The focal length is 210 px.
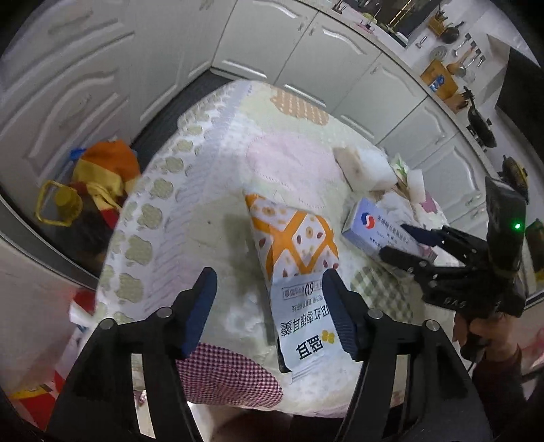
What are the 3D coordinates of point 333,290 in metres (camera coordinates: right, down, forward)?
(0.032, 0.034, 0.097)

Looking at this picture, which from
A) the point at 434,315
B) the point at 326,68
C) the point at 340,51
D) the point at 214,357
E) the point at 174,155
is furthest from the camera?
the point at 326,68

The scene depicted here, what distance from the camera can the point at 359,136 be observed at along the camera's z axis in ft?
1.124

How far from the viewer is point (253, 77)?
1.175 meters

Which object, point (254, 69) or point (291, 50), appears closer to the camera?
point (291, 50)

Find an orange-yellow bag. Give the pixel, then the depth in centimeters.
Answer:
[105,169], 34.1 centimeters

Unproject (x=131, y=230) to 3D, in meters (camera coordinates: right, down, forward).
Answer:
(-0.099, 0.006, 0.127)

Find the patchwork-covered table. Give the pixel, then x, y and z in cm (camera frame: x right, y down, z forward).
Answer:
(191, 210), at (-6.0, -0.9, 15.3)

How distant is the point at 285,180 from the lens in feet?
0.688

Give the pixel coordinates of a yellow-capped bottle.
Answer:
(64, 204)

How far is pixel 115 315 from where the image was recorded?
0.321 feet

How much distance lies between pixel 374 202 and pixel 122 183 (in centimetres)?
49.6

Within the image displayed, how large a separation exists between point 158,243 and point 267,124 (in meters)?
0.190

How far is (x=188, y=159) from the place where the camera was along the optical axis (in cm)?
17.2

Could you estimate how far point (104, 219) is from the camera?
306mm

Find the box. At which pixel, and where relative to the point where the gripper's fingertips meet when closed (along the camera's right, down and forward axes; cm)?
(367, 224), offset (9.9, -3.3, 6.4)

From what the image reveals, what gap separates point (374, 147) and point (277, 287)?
36.4 centimetres

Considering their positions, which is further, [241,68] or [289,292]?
[241,68]

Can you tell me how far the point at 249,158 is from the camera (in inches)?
8.00

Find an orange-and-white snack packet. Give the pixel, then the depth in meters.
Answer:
(296, 245), 0.134 meters

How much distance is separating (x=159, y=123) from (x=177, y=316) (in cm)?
97.1

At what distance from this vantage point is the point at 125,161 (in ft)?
1.295
